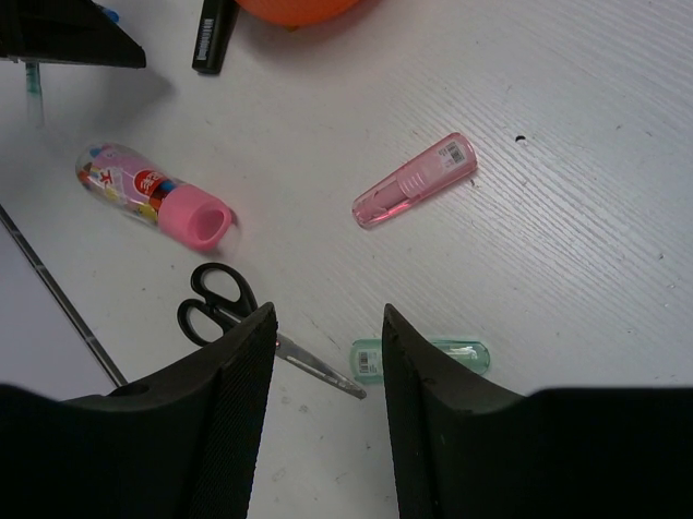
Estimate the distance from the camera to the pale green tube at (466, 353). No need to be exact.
253 millimeters

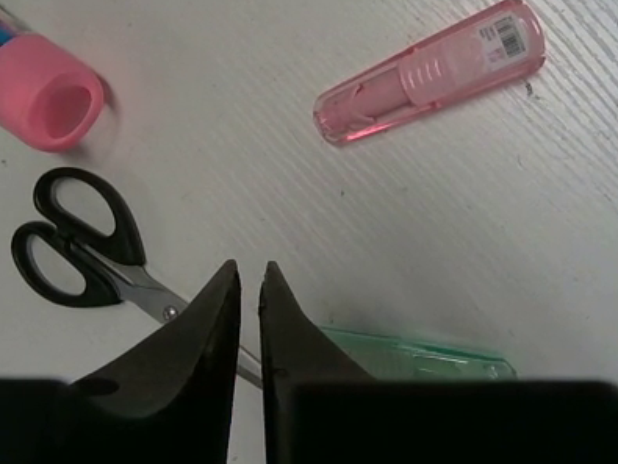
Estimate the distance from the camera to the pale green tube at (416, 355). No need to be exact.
238 millimeters

